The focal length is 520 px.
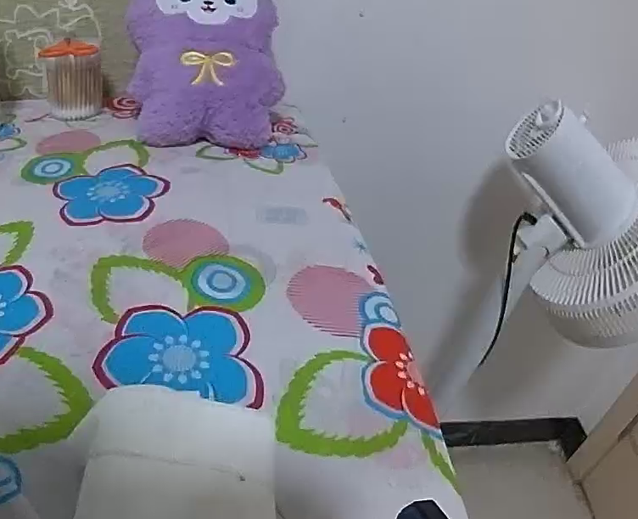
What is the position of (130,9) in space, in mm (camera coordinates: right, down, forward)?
(-157, -241, 428)

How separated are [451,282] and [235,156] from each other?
478 millimetres

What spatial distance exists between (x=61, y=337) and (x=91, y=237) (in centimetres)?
9.0

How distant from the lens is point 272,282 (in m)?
0.301

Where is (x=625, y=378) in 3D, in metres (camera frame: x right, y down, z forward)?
(0.754, 0.232, 1.078)

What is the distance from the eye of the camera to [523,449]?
1195 millimetres

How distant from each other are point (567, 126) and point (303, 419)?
439mm

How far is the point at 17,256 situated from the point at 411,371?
23.6 cm

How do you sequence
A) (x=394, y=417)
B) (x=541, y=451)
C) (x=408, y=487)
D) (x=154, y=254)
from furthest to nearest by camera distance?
(x=541, y=451) → (x=154, y=254) → (x=394, y=417) → (x=408, y=487)

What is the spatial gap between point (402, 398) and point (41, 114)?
17.26 inches

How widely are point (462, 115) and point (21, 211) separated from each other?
1.743 ft

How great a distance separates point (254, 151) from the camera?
451 mm

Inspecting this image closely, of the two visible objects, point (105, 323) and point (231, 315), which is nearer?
point (105, 323)

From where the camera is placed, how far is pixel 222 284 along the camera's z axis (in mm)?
290

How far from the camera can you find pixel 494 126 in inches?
26.00

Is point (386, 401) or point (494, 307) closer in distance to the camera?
point (386, 401)

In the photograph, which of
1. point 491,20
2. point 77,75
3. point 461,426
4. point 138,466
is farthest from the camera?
point 461,426

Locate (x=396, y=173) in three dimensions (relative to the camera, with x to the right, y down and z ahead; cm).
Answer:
(10.4, -11.2, 67.4)

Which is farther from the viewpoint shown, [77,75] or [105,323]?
[77,75]

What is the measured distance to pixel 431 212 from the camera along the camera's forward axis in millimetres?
720

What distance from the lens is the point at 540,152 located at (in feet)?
1.674

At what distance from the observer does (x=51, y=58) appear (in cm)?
42.3

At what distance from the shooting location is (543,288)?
0.593 meters
